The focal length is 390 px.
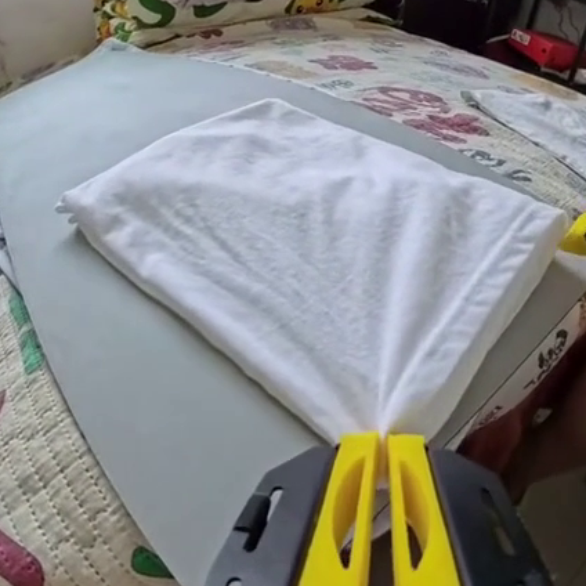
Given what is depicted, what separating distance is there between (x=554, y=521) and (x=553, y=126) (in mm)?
1264

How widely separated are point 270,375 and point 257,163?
0.365m

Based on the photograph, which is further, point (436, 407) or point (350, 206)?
point (350, 206)

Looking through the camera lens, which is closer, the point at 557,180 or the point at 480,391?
the point at 480,391

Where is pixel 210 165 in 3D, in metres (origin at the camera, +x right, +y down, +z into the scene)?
(-0.122, -0.189, 0.577)

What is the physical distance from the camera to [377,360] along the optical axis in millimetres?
332

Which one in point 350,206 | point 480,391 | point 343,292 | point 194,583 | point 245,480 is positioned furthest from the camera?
point 350,206

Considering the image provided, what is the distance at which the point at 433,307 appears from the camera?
363mm

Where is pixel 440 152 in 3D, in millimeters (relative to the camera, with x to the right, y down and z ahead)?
(265, -287, 724)

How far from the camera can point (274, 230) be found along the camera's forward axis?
18.44 inches

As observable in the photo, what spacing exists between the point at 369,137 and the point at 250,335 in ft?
1.496

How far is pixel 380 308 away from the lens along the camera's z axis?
14.54 inches

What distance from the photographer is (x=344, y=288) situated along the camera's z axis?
393 mm

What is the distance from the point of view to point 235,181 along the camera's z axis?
54.6cm

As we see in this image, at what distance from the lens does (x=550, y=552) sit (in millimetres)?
809

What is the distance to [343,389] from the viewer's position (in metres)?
0.316

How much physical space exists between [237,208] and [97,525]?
38.2 centimetres

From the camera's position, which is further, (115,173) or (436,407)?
(115,173)

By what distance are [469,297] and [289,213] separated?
0.237m

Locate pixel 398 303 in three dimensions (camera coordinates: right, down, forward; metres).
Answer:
(0.100, 0.008, 0.368)

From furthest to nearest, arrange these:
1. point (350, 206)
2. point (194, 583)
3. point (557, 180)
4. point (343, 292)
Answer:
1. point (557, 180)
2. point (350, 206)
3. point (343, 292)
4. point (194, 583)

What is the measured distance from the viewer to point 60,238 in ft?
1.832

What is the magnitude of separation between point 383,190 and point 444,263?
0.156 meters
